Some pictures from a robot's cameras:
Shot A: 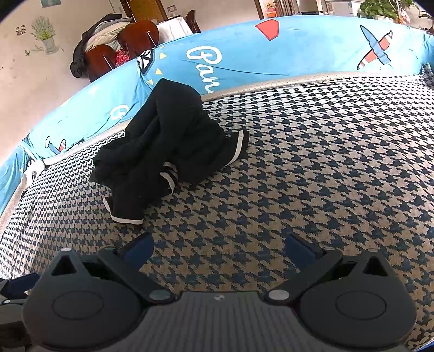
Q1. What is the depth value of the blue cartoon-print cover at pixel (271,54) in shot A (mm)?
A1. 395

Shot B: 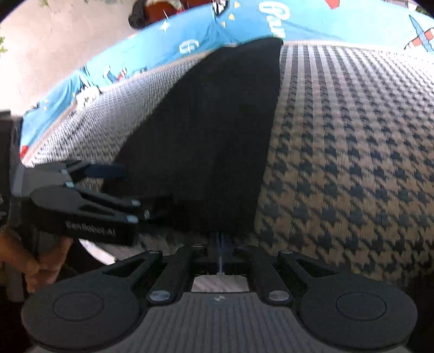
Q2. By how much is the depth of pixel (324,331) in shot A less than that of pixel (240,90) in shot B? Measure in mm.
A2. 252

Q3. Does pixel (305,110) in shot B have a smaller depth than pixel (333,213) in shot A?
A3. nope

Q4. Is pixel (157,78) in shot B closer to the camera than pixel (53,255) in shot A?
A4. nope

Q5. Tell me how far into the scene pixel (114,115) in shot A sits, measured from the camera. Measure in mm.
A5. 524

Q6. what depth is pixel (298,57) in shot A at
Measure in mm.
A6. 387

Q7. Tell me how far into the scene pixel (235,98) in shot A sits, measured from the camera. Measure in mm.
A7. 420

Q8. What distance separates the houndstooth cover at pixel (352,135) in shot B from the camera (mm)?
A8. 181

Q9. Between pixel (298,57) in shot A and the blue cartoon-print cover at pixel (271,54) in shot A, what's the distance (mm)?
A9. 67

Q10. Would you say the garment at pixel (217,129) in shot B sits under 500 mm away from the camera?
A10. yep

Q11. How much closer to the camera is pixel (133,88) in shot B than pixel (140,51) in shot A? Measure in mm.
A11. 791

